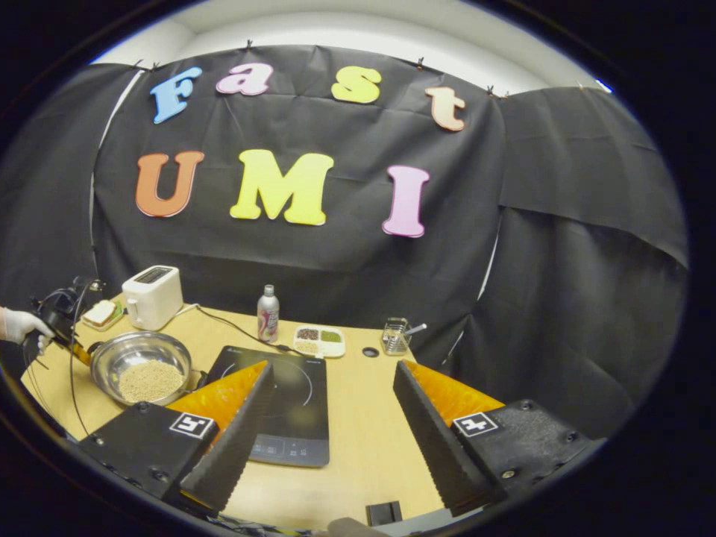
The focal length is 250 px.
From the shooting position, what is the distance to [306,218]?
0.822m

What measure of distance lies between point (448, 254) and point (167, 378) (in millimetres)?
988

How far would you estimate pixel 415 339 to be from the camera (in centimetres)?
96.7

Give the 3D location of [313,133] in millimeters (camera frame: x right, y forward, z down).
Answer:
(-148, 754, -570)

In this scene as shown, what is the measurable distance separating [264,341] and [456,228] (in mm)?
802

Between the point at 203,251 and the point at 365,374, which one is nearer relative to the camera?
the point at 365,374

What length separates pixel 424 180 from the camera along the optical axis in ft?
2.655

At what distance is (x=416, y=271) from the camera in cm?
89.4

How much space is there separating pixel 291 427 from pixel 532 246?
0.902 m

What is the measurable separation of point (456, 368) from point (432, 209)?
769mm

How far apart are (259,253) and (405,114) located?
33.16 inches

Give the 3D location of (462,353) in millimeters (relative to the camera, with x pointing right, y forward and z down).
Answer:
(467, 920, 413)

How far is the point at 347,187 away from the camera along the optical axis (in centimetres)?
81.3

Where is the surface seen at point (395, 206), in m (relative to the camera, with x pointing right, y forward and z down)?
(0.137, 0.823, -0.249)

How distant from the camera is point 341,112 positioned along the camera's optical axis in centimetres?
74.4

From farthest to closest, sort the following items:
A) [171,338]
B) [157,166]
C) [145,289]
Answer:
1. [157,166]
2. [145,289]
3. [171,338]

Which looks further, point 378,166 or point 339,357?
point 378,166

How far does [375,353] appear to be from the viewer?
2.204 ft

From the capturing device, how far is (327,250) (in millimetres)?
852

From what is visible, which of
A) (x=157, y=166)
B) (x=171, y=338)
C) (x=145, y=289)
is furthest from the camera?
(x=157, y=166)

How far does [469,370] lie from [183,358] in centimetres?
100.8

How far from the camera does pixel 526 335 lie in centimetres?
64.2

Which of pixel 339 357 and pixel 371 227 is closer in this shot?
pixel 339 357
